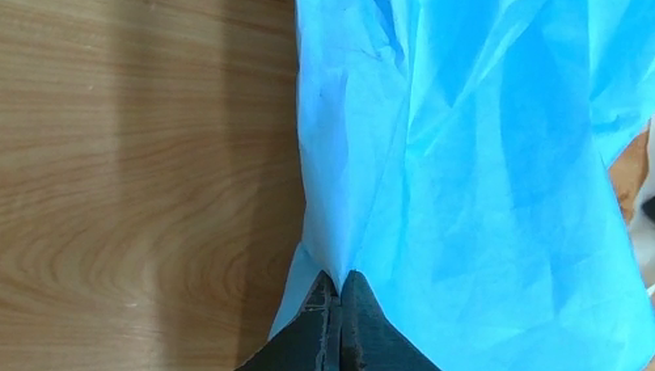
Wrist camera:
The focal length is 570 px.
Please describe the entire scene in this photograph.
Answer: A dark gripper reaches in from the bottom edge and pinches a creased sheet of bright blue, thin material. The sheet covers much of the centre and right of the view, while a bare wood-grain surface fills the left. At the right edge, parts of brown, white and black items are partially visible.
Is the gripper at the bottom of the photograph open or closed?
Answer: The gripper is closed, with its tips pinching the blue material.
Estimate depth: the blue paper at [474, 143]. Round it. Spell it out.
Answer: twenty centimetres
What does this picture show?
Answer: The picture shows a dark gripper holding a wrinkled sheet of light blue material over a brown wood-grain surface.
